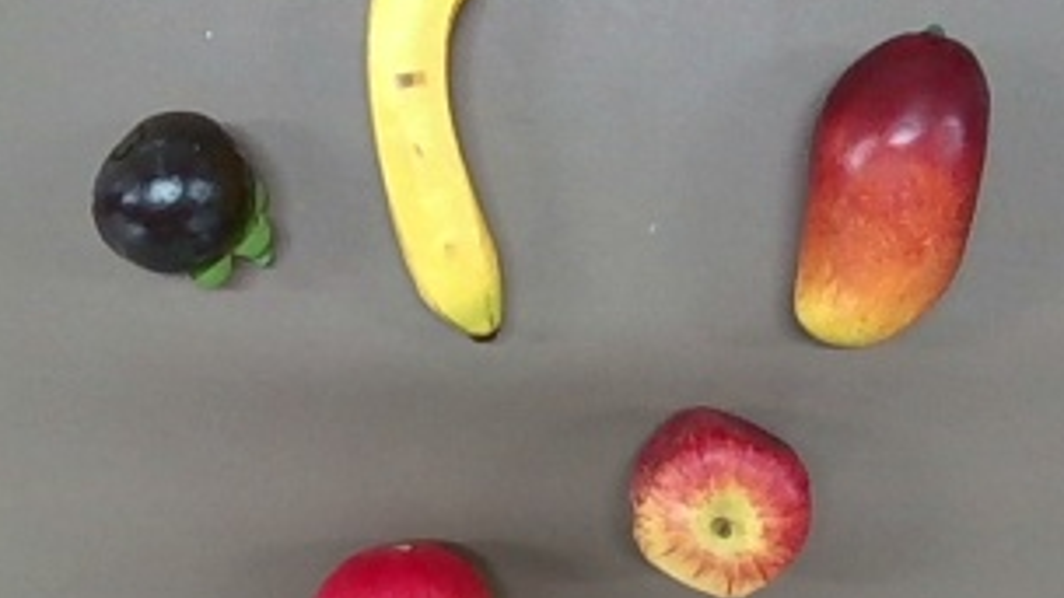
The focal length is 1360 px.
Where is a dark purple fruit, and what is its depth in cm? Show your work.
Pixel: (180, 194)
Edge pixels: (96, 183), (259, 204)
Size in the image = sqrt((259 - 96)^2 + (204 - 183)^2) = 164 px
True size ≈ 6.0 cm
Distance = focal length * true size / size in the image = 1360 * 6.0 / 164 = 49.8 cm
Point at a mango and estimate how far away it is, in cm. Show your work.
Pixel: (890, 187)
Edge pixels: (870, 344), (915, 32)
Size in the image = sqrt((915 - 870)^2 + (344 - 32)^2) = 315 px
True size ≈ 11.5 cm
Distance = focal length * true size / size in the image = 1360 * 11.5 / 315 = 49.7 cm
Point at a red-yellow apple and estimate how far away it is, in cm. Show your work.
Pixel: (726, 505)
Edge pixels: (635, 463), (804, 547)
Size in the image = sqrt((804 - 635)^2 + (547 - 463)^2) = 189 px
True size ≈ 7.0 cm
Distance = focal length * true size / size in the image = 1360 * 7.0 / 189 = 50.4 cm
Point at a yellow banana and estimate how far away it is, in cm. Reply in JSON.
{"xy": [428, 96], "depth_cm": 50.2}
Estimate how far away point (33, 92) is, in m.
0.55
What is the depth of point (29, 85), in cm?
54.6
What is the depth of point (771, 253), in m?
0.55
